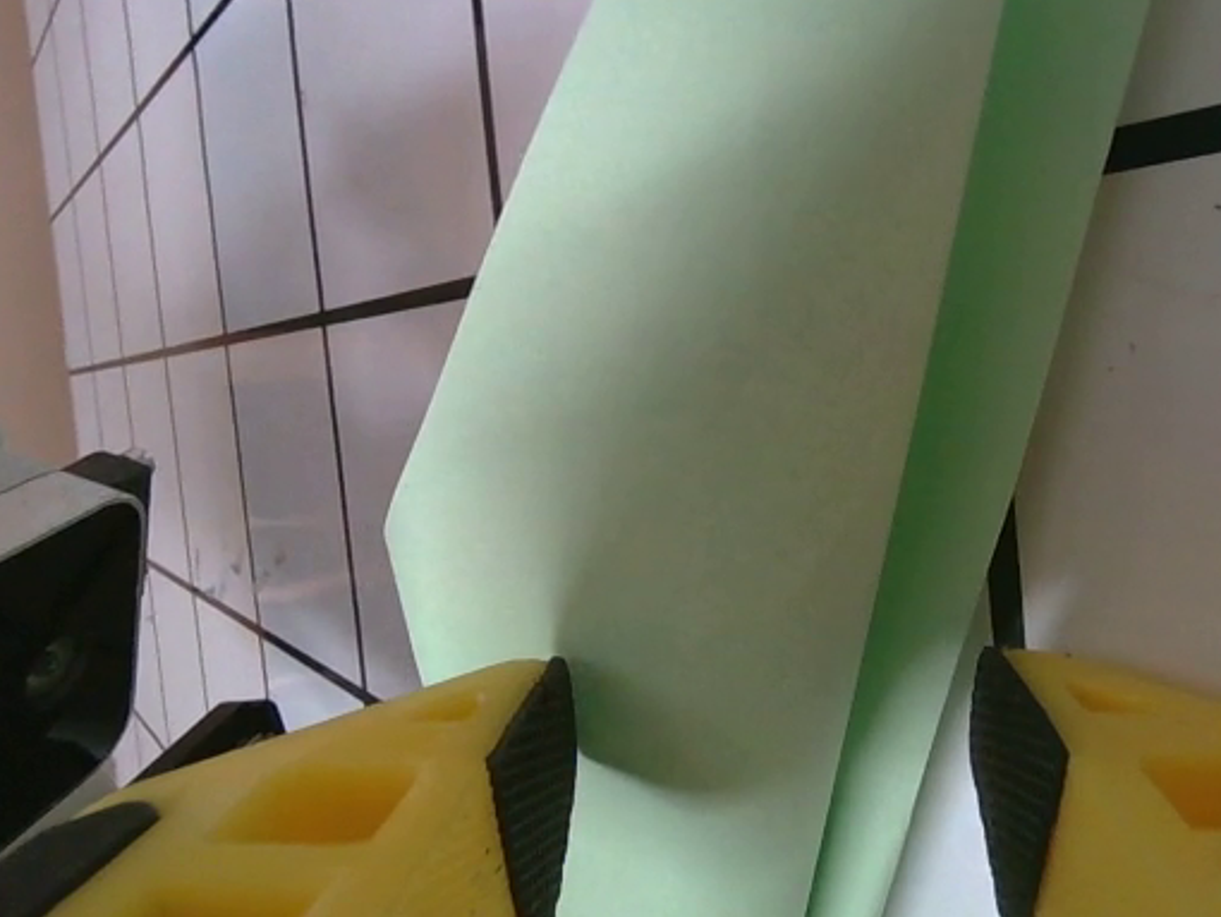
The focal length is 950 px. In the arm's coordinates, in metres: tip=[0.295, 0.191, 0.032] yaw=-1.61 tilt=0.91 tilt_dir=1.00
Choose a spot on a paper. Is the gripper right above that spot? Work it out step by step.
Paper: pixel (650, 489)
Spot straight below the gripper: (858, 672)
Gap right in the image ~ -0.020 m
Gap up in the image ~ 0.019 m
Image right, in the arm's axes = (cos(yaw), sin(yaw)) = (cos(-1.61), sin(-1.61)) = (-0.039, -0.999)
Image up, in the arm's axes = (-sin(yaw), cos(yaw)) = (0.999, -0.039)
Move = gap right * image right + gap up * image up = -0.020 * (-0.039, -0.999) + 0.019 * (0.999, -0.039) = (0.020, 0.019) m
Goal = tip + move = (0.295, 0.191) + (0.020, 0.019) = (0.315, 0.210) m
Distance to move = sqrt(0.020**2 + 0.019**2) = 0.028 m
Lined up (within 0.02 m)? 0.028 >= 0.02, so no
